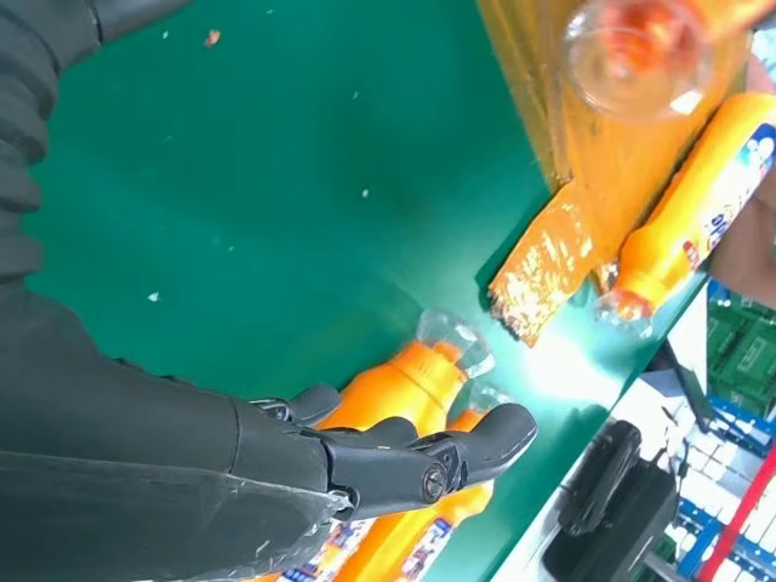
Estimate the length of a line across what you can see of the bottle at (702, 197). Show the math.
True size ≈ 28.9 cm
Edge pixels: (615, 322), (775, 96)
Size in the image = √((775 − 615)² + (322 − 96)²) = 277 px
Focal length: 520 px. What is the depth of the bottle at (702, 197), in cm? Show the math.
Distance from the camera = focal length × true size ÷ size in the image = 520 × 28.9 ÷ 277 = 54.3 cm
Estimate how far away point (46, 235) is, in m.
0.219
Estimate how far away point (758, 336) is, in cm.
233.4
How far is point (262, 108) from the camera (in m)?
0.258
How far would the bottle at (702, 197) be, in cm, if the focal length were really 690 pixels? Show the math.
Distance from the camera = focal length × true size ÷ size in the image = 690 × 28.9 ÷ 277 = 72.0 cm
